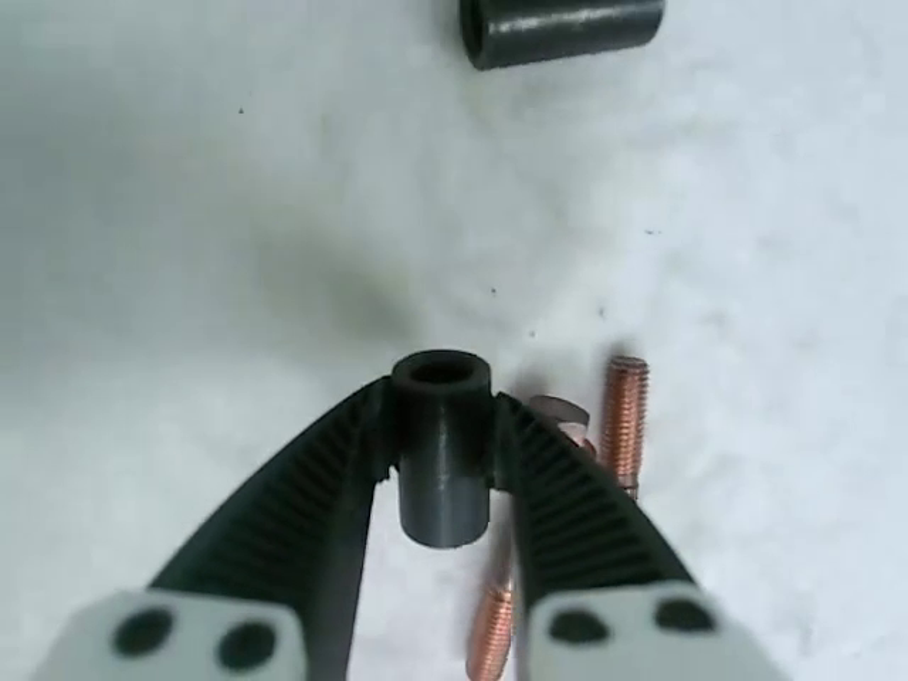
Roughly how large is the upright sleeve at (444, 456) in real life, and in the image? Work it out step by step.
True size: about 4.2 cm
Endpoints: (442, 349), (446, 548)
Apparent size = sqrt((446 - 442)^2 + (548 - 349)^2) = 199 px
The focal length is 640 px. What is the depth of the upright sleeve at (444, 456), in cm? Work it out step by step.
Depth = focal length * true size / apparent size = 640 * 4.2 / 199 = 13.5 cm
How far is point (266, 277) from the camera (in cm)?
14.1
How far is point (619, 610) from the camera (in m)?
0.08
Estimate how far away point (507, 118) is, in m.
0.14
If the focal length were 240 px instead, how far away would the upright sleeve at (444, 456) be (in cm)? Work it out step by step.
Depth = focal length * true size / apparent size = 240 * 4.2 / 199 = 5.1 cm
